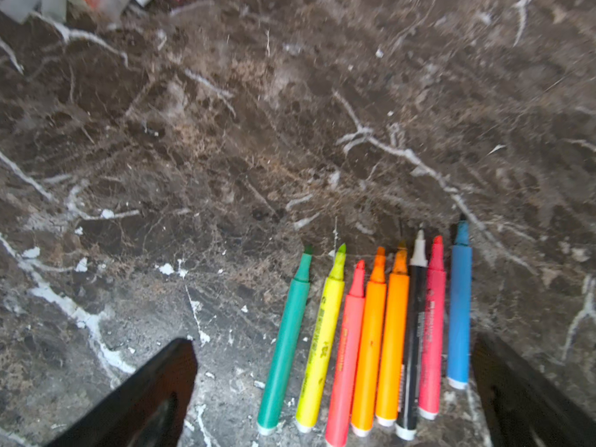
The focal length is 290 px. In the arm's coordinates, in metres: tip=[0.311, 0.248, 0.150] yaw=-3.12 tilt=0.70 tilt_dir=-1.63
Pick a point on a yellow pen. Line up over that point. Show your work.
Yellow pen: pixel (333, 287)
Where the gripper would land: (323, 299)
Error right in the image ≈ 0.007 m
Error up in the image ≈ 0.008 m
Image right, in the arm's axes = (cos(yaw), sin(yaw)) = (cos(-3.12), sin(-3.12)) = (-1.000, -0.022)
Image up, in the arm's axes = (-sin(yaw), cos(yaw)) = (0.022, -1.000)
Move = error right × image right + error up × image up = 0.007 × (-1.000, -0.022) + 0.008 × (0.022, -1.000) = (-0.007, -0.008) m
Target = tip + move = (0.311, 0.248) + (-0.007, -0.008) = (0.304, 0.240) m
Length of the move = √((-0.007)² + (-0.008)²) = 0.011 m
Lined up before the move (within 0.02 m)? 0.011 < 0.02, so yes
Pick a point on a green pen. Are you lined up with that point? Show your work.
Green pen: pixel (298, 289)
Where the gripper would land: (323, 299)
Error right in the image ≈ -0.019 m
Error up in the image ≈ 0.006 m
Image right, in the arm's axes = (cos(yaw), sin(yaw)) = (cos(-3.12), sin(-3.12)) = (-1.000, -0.022)
Image up, in the arm's axes = (-sin(yaw), cos(yaw)) = (0.022, -1.000)
Move = error right × image right + error up × image up = -0.019 × (-1.000, -0.022) + 0.006 × (0.022, -1.000) = (0.019, -0.006) m
Target = tip + move = (0.311, 0.248) + (0.019, -0.006) = (0.330, 0.242) m
Length of the move = √(0.019² + (-0.006)²) = 0.01992 m
Lined up (within 0.02 m)? 0.01992 < 0.02, so yes
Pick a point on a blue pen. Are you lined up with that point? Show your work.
Blue pen: pixel (462, 253)
Where the gripper would land: (323, 299)
Error right in the image ≈ 0.112 m
Error up in the image ≈ 0.033 m
Image right, in the arm's axes = (cos(yaw), sin(yaw)) = (cos(-3.12), sin(-3.12)) = (-1.000, -0.022)
Image up, in the arm's axes = (-sin(yaw), cos(yaw)) = (0.022, -1.000)
Move = error right × image right + error up × image up = 0.112 × (-1.000, -0.022) + 0.033 × (0.022, -1.000) = (-0.111, -0.035) m
Target = tip + move = (0.311, 0.248) + (-0.111, -0.035) = (0.200, 0.213) m
Length of the move = √((-0.111)² + (-0.035)²) = 0.116 m
Lined up (within 0.02 m)? 0.116 ≥ 0.02, so no
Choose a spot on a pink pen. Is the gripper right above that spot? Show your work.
Pink pen: pixel (436, 277)
Where the gripper would land: (323, 299)
Error right in the image ≈ 0.088 m
Error up in the image ≈ 0.016 m
Image right, in the arm's axes = (cos(yaw), sin(yaw)) = (cos(-3.12), sin(-3.12)) = (-1.000, -0.022)
Image up, in the arm's axes = (-sin(yaw), cos(yaw)) = (0.022, -1.000)
Move = error right × image right + error up × image up = 0.088 × (-1.000, -0.022) + 0.016 × (0.022, -1.000) = (-0.088, -0.018) m
Target = tip + move = (0.311, 0.248) + (-0.088, -0.018) = (0.223, 0.230) m
Length of the move = √((-0.088)² + (-0.018)²) = 0.090 m
Lined up (within 0.02 m)? 0.090 ≥ 0.02, so no
